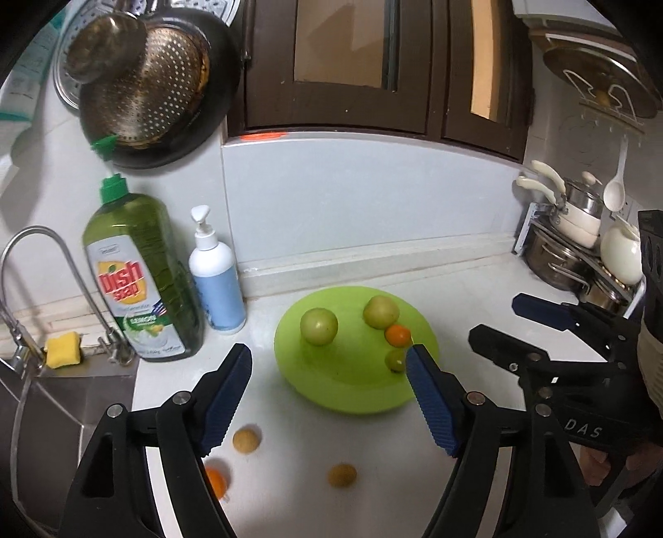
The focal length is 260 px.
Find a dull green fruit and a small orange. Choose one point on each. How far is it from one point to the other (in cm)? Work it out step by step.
Dull green fruit: pixel (318, 324), depth ≈ 32.0 cm
Small orange: pixel (397, 335), depth ≈ 32.8 cm
Gap across the image ≈ 10.6 cm
Depth gap = 32.8 - 32.0 = 0.8 cm
Straight-line distance = √(gap across the image² + depth gap²) = √(10.6² + 0.8²) = 10.6 cm
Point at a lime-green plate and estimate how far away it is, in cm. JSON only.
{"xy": [346, 376], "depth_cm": 30.2}
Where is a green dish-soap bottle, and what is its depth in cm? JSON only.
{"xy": [146, 288], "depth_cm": 22.6}
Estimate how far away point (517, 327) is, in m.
0.37
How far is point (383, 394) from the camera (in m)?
0.27
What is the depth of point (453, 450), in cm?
5.6
